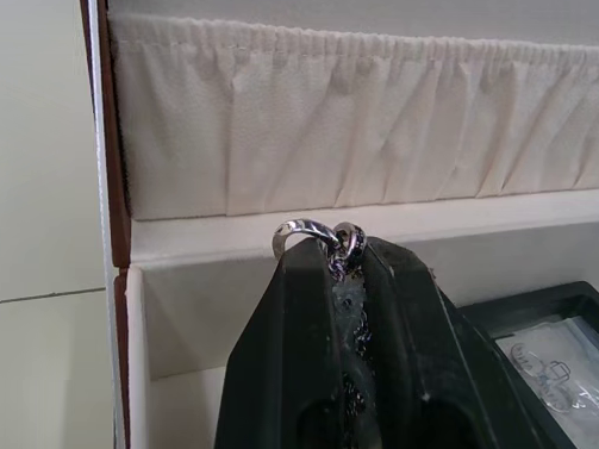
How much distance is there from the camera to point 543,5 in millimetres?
158

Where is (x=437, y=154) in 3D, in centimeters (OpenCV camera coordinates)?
(5.1, -2.6, 17.3)

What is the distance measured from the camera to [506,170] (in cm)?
18.8

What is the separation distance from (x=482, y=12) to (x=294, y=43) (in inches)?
2.61

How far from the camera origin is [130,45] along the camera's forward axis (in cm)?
12.0

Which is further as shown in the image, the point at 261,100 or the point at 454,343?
the point at 261,100

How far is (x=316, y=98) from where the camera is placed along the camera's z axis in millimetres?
147

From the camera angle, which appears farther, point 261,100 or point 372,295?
point 261,100

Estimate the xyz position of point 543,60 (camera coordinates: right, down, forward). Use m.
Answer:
(0.087, -0.059, 0.164)

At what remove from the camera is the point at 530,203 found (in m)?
0.189

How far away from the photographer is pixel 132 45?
0.395 ft

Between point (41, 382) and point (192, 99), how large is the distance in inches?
4.34

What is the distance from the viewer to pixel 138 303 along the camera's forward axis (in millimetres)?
121

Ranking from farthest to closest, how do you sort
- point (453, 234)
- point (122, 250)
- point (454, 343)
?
point (453, 234)
point (122, 250)
point (454, 343)

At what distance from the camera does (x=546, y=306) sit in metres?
0.190

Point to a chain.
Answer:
[319, 237]

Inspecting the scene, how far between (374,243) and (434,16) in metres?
0.095

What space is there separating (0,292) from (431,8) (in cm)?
19.3
